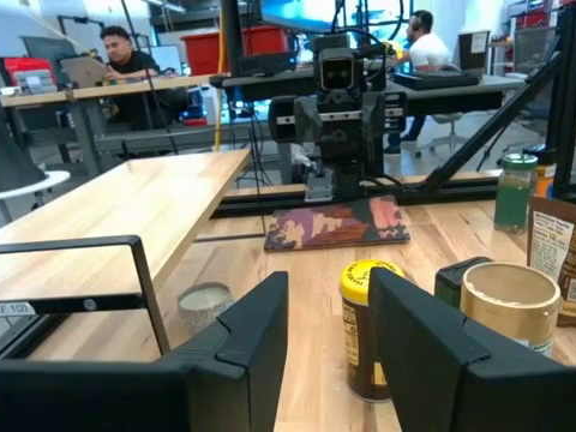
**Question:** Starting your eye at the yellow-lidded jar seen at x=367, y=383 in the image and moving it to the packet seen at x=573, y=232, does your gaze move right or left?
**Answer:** right

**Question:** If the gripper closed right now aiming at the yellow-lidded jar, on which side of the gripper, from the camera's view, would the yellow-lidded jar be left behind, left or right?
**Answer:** right

